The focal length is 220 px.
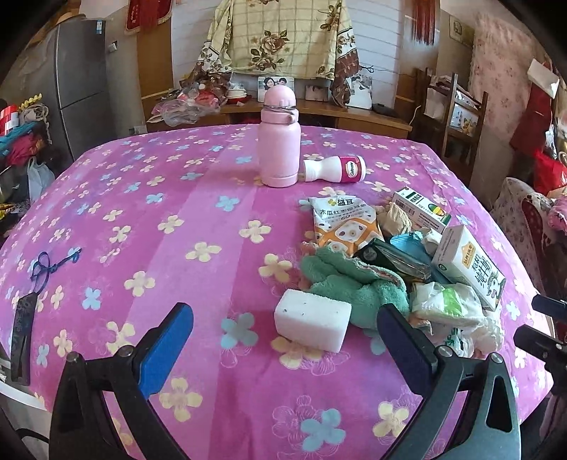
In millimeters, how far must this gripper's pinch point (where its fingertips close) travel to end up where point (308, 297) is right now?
46

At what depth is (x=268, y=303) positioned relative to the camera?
20.9 centimetres

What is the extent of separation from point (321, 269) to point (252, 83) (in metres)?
1.564

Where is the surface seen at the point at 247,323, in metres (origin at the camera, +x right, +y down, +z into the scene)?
(-0.033, 0.075, 0.192)

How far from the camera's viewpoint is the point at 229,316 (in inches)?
7.72

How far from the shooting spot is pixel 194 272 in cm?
23.1

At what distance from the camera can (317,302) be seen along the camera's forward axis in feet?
0.544

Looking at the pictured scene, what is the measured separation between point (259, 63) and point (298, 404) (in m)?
1.679

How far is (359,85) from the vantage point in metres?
1.243

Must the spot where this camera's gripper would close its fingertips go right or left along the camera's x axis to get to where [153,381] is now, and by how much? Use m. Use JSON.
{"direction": "left", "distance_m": 0.049}

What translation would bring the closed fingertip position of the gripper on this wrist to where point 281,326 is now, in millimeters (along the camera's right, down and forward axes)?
(-1, 34, 40)

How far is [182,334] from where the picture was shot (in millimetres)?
95

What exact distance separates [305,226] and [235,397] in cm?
22.1

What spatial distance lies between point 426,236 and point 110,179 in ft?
2.164

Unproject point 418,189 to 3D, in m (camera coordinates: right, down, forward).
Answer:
(0.292, -0.116, 0.393)

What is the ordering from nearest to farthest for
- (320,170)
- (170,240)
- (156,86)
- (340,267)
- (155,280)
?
(340,267) → (155,280) → (170,240) → (320,170) → (156,86)

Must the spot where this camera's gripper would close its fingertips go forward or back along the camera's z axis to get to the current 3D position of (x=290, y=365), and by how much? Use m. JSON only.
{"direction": "forward", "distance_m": 0.034}

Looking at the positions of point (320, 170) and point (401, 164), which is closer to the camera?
point (320, 170)

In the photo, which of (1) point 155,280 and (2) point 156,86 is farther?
(2) point 156,86

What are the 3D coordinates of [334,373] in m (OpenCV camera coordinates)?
(0.044, 0.111, 0.159)

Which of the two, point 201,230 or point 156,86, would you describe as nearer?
point 201,230

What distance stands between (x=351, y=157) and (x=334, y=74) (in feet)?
3.811

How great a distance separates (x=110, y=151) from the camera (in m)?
0.561

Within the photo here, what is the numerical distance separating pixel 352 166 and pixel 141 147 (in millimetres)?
667

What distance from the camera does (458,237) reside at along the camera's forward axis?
6.59 inches

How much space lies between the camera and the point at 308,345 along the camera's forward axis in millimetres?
172

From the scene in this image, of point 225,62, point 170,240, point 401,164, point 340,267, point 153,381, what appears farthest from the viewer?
point 225,62
